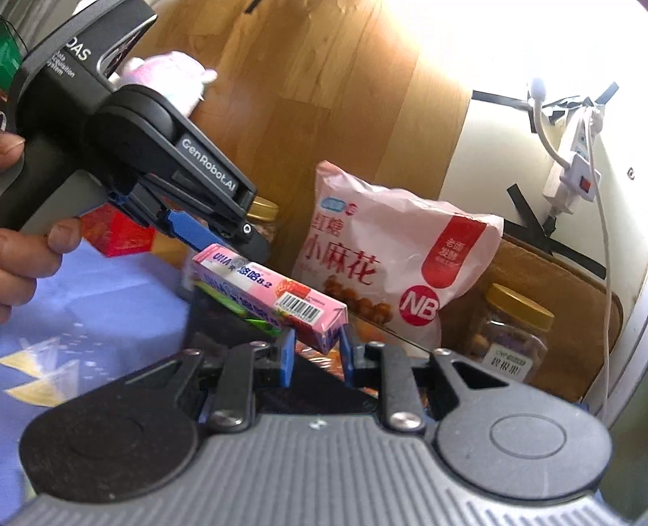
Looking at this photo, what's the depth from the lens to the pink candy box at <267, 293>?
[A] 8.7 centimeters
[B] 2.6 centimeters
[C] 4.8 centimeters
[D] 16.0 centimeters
[D]
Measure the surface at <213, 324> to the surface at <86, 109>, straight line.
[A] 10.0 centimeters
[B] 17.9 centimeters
[B]
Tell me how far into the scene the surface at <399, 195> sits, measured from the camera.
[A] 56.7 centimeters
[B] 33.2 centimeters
[B]
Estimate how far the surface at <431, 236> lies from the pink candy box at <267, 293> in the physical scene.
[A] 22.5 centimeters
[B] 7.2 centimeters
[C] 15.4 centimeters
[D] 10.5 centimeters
[A]
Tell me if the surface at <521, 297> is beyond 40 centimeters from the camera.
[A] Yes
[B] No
[B]
